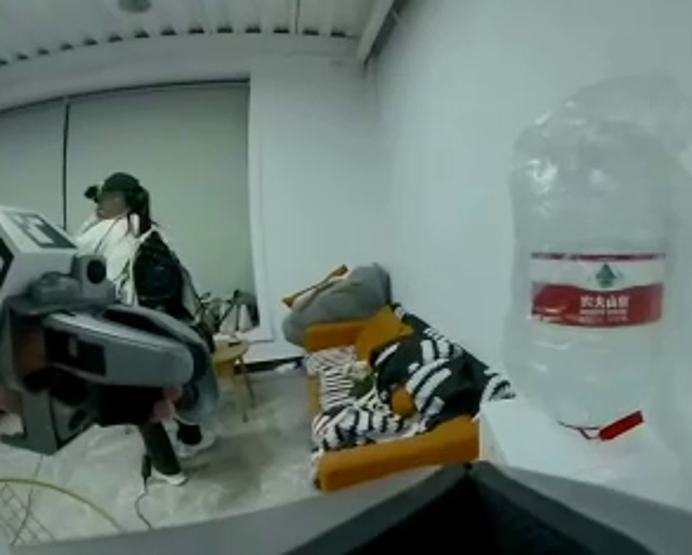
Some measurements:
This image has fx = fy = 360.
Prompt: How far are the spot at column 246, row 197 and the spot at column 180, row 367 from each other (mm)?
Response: Around 3248 mm

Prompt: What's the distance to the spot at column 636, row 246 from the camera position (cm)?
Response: Around 35.3 cm

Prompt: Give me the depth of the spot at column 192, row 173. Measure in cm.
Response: Around 321.5 cm

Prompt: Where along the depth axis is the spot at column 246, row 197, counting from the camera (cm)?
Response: Around 328.4 cm

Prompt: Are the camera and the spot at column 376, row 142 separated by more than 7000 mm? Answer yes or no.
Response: No

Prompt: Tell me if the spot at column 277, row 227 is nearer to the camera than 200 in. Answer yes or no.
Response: Yes

